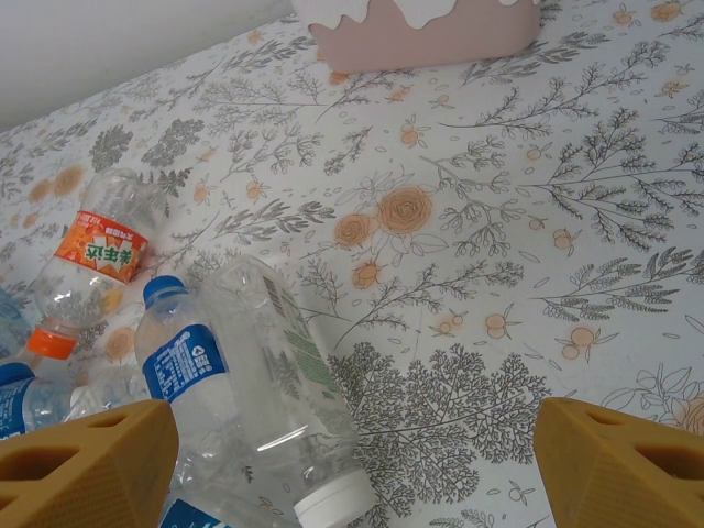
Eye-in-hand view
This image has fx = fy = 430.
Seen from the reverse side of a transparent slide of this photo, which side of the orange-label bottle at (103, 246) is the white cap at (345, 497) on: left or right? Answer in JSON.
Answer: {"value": "left"}
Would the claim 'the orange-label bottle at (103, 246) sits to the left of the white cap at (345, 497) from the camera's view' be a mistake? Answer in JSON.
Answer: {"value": "no"}
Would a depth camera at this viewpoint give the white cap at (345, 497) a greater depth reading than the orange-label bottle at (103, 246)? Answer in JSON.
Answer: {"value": "no"}
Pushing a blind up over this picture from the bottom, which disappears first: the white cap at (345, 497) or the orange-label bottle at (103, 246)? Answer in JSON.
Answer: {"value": "the white cap"}
